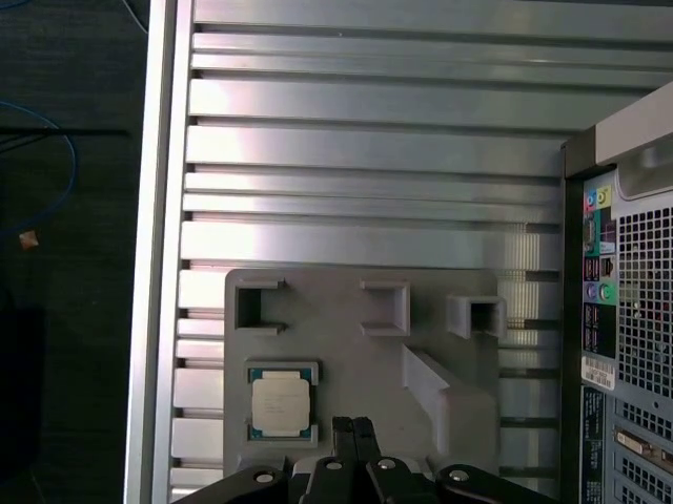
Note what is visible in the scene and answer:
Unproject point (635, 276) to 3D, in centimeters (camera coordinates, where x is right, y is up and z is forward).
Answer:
(19.5, -1.3, 26.8)

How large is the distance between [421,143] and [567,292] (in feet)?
0.544

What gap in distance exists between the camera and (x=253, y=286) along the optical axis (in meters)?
0.295

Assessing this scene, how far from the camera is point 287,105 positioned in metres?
0.343

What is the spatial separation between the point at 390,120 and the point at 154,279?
9.21 inches

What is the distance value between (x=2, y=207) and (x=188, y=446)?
1261 millimetres

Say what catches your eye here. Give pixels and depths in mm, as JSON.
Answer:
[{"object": "cpu", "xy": [282, 401], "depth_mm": 311}]

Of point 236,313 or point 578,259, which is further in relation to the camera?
point 578,259

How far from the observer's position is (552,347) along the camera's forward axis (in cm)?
33.8

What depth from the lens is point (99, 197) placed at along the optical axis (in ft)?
3.961

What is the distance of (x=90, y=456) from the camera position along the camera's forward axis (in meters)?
1.176

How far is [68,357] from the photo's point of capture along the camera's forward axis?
118.4 centimetres

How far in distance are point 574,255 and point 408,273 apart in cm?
13.0

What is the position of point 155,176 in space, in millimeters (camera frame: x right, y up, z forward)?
(-148, 65, 337)

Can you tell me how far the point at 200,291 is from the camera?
337mm

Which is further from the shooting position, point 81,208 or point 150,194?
point 81,208

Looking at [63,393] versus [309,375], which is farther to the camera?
[63,393]

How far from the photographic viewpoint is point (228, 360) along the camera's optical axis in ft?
1.075
